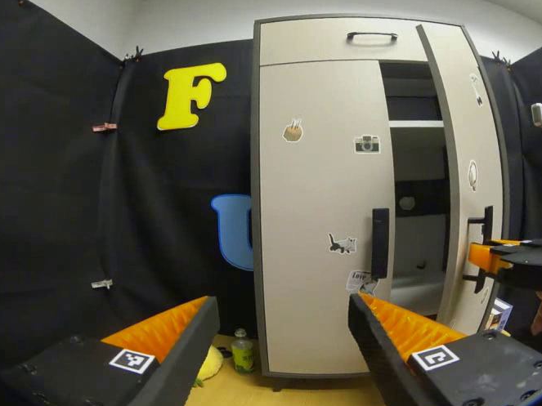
Q: Find the depth of the spot at pixel [341, 3].
A: Its depth is about 93 cm.
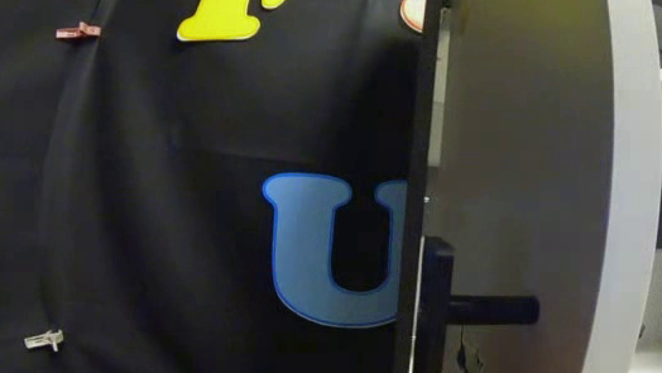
Q: Find the depth of the spot at pixel [641, 72].
A: Its depth is about 8 cm.
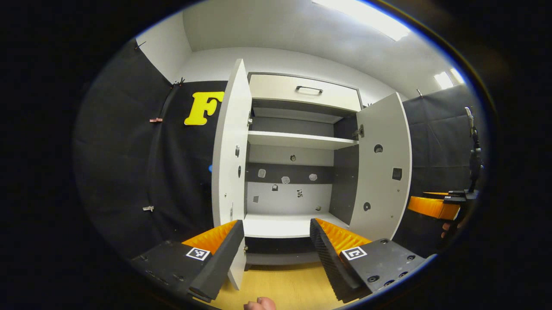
Q: Find the depth of the spot at pixel [326, 126].
A: Its depth is about 23 cm.
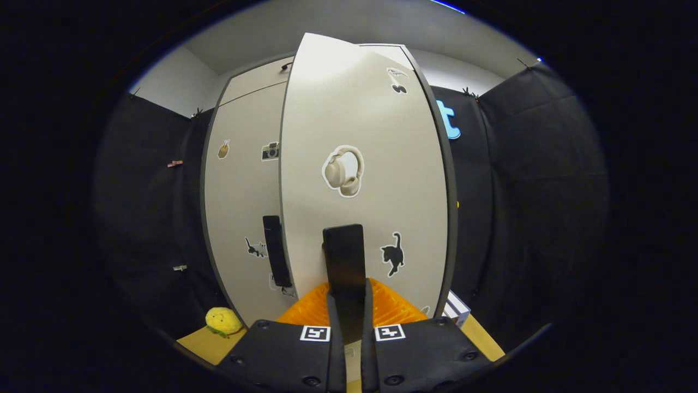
Q: Find the depth of the spot at pixel [387, 110].
A: Its depth is about 20 cm.
